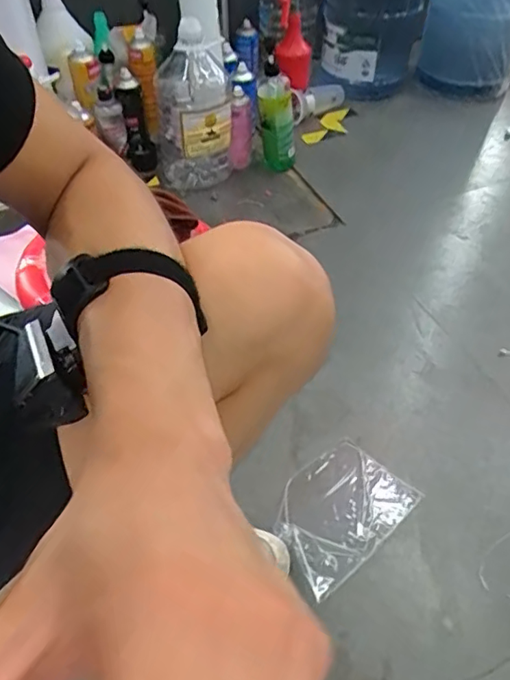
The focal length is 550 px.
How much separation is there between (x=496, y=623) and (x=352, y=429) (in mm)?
311

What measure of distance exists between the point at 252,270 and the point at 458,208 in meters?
1.054

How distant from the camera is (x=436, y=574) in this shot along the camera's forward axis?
0.705m

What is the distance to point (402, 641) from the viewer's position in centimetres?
65.5

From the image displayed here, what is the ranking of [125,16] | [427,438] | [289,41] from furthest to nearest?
[289,41] → [125,16] → [427,438]

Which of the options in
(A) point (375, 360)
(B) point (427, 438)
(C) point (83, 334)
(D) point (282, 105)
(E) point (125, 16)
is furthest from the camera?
(E) point (125, 16)

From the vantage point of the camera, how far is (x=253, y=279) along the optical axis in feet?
1.115

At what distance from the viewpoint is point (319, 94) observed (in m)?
1.599

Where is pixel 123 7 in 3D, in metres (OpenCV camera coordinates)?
(-0.321, -0.811, 1.334)

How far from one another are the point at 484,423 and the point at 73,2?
52.70 inches

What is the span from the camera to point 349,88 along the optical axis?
1542 millimetres

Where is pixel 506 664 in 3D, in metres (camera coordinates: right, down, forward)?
(0.291, 0.375, 0.630)

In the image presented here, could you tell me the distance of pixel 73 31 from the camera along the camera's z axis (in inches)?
49.40

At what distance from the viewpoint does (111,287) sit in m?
0.278

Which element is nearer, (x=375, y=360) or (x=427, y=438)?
(x=427, y=438)

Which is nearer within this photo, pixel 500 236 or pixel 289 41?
pixel 500 236

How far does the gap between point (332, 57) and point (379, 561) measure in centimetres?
132.8

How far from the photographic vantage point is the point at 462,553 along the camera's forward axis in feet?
2.356

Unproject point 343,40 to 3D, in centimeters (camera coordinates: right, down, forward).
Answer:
(23.0, -78.2, 142.6)

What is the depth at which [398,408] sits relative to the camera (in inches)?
34.71

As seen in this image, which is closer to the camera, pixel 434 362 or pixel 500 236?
pixel 434 362

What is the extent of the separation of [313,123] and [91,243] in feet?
4.309

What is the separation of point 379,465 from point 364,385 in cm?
15.0
